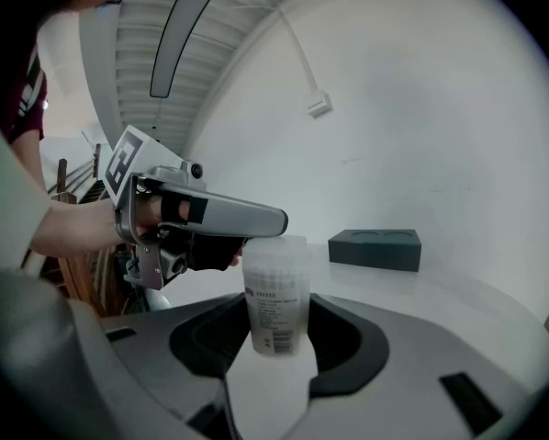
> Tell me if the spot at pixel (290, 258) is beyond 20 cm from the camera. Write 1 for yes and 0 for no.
0
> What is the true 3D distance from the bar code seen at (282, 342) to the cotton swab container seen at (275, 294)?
approximately 4 cm
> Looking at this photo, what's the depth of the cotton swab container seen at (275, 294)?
approximately 7 cm
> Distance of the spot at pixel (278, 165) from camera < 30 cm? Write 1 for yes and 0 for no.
0
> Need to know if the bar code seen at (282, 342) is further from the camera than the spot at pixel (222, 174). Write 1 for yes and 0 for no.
0
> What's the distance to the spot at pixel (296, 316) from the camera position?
approximately 8 cm
